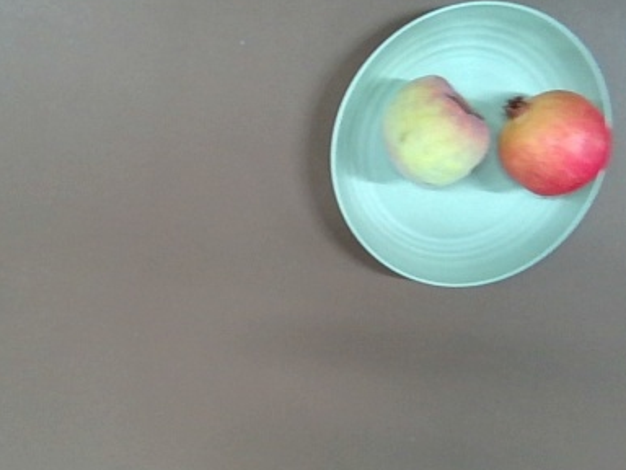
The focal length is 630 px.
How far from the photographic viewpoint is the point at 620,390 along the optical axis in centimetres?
63.4

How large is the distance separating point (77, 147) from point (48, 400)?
23.6cm

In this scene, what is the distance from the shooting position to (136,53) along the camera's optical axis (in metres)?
0.49

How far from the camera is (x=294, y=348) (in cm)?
57.5

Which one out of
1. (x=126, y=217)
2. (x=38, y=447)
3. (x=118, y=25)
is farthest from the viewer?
(x=38, y=447)

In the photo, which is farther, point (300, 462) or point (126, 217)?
point (300, 462)

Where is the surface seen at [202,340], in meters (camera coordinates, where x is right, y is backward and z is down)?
(-0.100, -0.560, 0.095)

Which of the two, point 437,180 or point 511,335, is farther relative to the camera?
point 511,335

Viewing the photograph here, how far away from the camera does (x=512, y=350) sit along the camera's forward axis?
0.61m

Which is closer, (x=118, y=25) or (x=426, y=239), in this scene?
(x=118, y=25)

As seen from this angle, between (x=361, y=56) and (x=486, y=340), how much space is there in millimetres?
281

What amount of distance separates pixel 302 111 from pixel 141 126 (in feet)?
0.43

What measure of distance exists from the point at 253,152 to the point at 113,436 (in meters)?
0.30

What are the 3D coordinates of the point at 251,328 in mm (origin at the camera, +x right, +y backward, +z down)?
(-56, -564, 85)

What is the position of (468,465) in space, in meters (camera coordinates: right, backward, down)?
(0.153, -0.632, 0.229)

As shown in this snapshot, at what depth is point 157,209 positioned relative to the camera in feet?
1.73

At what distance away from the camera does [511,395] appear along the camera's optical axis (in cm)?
61.9

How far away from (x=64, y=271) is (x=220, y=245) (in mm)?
138

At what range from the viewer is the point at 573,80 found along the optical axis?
1.783 ft

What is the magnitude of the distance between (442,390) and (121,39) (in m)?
0.42

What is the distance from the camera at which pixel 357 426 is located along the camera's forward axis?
60.4cm

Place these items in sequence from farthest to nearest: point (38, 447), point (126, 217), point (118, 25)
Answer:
point (38, 447) > point (126, 217) > point (118, 25)

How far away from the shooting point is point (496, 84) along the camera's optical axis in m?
0.54
